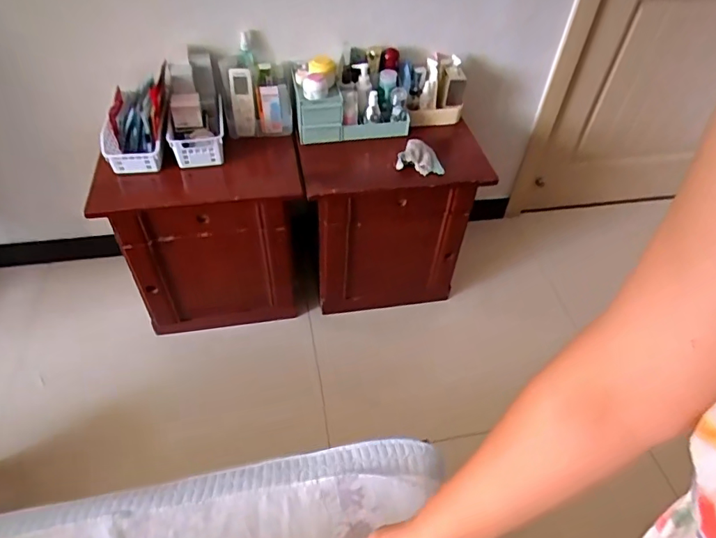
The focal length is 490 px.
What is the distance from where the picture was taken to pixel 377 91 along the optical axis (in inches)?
47.01

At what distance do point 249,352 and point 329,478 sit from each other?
0.821 m

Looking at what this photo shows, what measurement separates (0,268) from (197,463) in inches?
33.28

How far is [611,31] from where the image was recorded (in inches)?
50.96

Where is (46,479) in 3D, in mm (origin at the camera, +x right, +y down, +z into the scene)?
(-753, 507, 1181)

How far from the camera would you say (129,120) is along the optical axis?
107.5cm

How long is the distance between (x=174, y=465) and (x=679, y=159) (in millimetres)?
1897

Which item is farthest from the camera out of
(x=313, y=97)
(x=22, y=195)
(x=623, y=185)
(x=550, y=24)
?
(x=623, y=185)

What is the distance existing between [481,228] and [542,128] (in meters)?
0.388

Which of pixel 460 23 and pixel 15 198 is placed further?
pixel 15 198

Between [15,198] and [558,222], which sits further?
[558,222]

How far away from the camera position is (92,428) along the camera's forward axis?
1274 millimetres

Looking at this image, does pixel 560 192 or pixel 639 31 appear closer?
pixel 639 31

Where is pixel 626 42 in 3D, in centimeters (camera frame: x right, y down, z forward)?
(73.2, -61.8, 133.2)

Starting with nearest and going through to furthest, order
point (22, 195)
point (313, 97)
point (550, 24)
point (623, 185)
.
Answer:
point (313, 97)
point (550, 24)
point (22, 195)
point (623, 185)

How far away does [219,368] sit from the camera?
149.2 cm

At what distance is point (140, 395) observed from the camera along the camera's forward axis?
53.74 inches

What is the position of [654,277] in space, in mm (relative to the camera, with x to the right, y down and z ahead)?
(189, 6, 311)

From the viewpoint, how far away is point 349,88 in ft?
3.830

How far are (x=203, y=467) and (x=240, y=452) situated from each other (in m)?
0.112

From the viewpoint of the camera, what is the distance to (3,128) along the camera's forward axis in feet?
4.286

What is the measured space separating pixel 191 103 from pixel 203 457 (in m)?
0.992

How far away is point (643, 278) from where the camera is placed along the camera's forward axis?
12.72 inches
